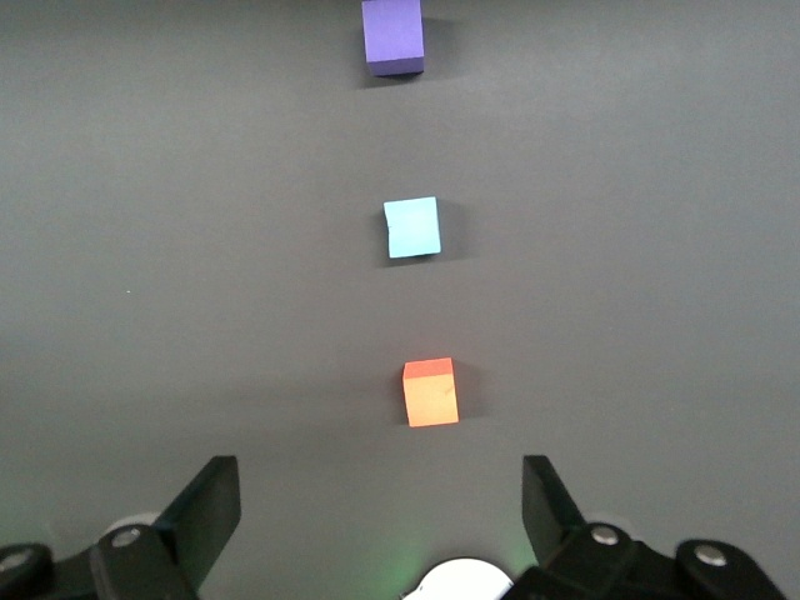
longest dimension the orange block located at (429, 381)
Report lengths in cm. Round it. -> 8 cm end to end.
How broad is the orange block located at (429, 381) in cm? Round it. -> My estimate is 6 cm.
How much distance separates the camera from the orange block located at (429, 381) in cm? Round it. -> Roughly 58 cm.
